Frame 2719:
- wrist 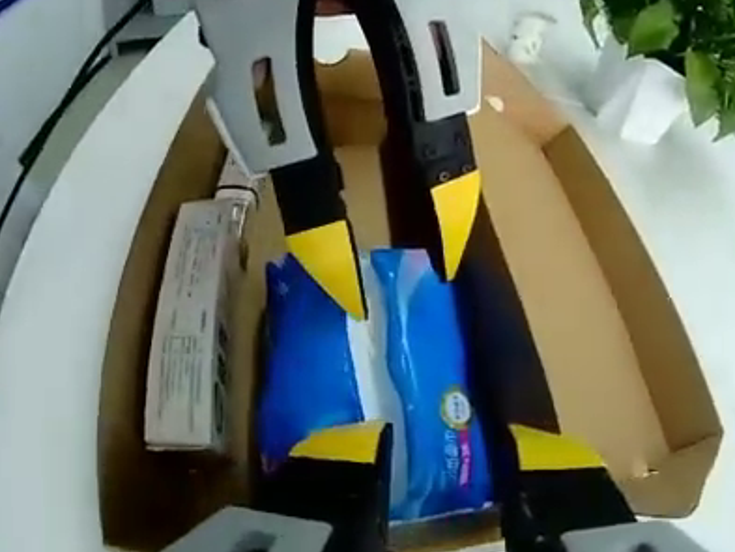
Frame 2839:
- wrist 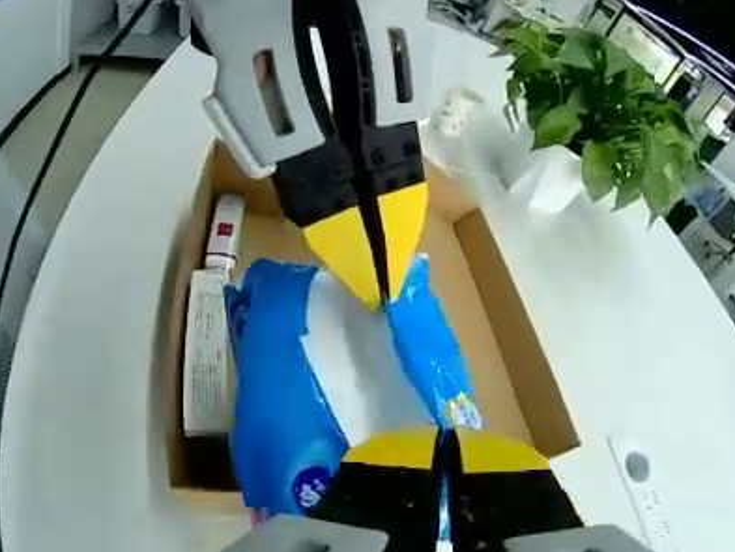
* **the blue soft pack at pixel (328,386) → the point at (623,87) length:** 52.8 centimeters.
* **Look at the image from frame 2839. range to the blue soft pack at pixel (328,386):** 12.9 centimeters.
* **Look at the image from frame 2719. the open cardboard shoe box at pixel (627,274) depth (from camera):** 24.3 centimeters.
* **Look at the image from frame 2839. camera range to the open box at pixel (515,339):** 36.3 centimeters.
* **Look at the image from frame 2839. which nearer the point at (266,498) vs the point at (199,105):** The point at (266,498).
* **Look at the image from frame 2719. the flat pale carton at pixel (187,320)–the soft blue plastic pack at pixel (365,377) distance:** 7.6 centimeters.
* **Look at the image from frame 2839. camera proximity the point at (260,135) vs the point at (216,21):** The point at (216,21).
